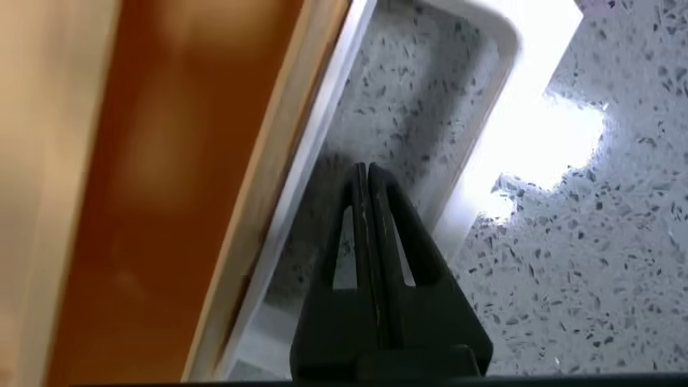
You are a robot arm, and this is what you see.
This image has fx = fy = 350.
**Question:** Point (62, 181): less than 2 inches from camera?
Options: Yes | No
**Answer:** No

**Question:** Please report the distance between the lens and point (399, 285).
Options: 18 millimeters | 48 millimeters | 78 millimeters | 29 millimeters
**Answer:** 78 millimeters

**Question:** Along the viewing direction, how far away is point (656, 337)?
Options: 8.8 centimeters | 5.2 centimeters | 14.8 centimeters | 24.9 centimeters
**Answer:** 14.8 centimeters

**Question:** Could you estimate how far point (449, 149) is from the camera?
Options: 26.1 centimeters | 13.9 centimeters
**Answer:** 13.9 centimeters

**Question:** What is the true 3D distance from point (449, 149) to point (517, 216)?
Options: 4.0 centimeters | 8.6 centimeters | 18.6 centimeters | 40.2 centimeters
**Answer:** 4.0 centimeters

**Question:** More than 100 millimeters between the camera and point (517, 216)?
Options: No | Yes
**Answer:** Yes

